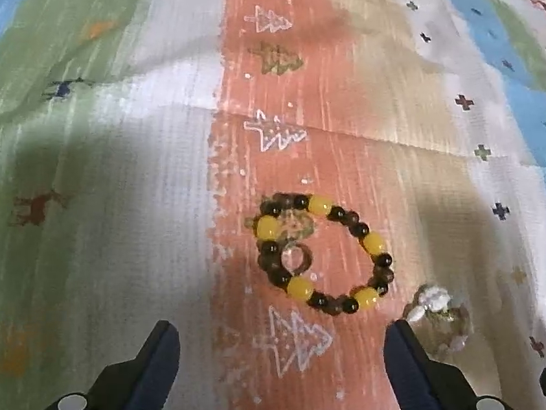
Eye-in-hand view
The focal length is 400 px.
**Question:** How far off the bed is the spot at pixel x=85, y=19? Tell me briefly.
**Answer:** Its height is 0.0 centimeters.

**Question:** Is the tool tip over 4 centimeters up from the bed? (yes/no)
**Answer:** Yes

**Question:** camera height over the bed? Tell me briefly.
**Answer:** It's 20.0 centimeters up.

